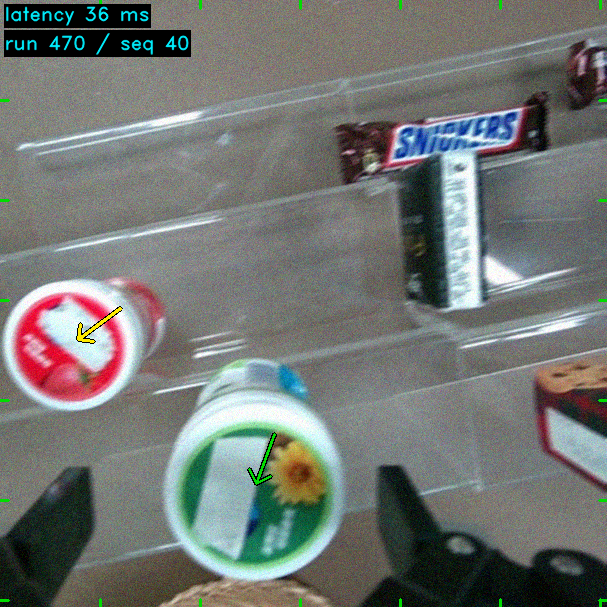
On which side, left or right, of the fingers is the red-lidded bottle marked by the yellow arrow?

left

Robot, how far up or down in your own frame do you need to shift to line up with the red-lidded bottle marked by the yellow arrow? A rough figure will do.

up: 0.03 metres

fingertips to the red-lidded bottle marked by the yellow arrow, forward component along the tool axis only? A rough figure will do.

about 0.05 metres

